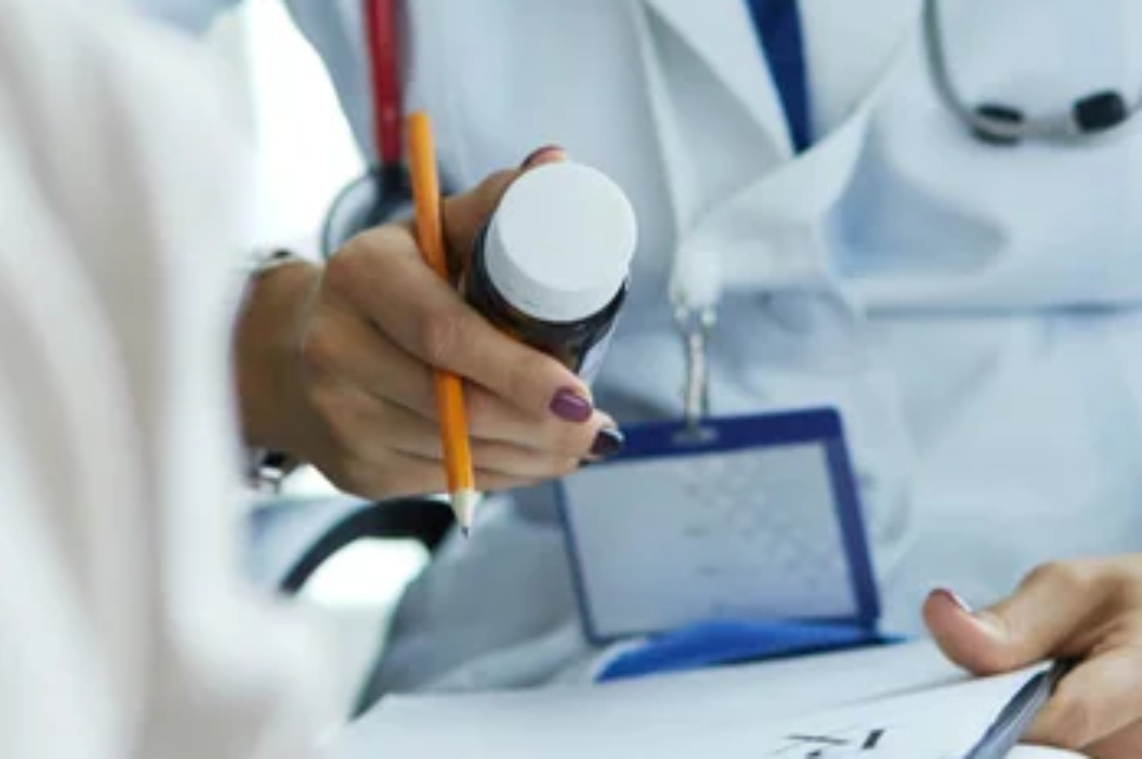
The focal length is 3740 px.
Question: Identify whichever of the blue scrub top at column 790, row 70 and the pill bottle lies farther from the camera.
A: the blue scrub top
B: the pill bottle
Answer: A: the blue scrub top

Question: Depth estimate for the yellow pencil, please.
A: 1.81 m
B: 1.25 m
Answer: B: 1.25 m

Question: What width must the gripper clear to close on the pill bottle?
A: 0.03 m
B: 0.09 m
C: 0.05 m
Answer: C: 0.05 m

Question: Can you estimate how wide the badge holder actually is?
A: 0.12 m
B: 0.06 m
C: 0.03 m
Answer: A: 0.12 m

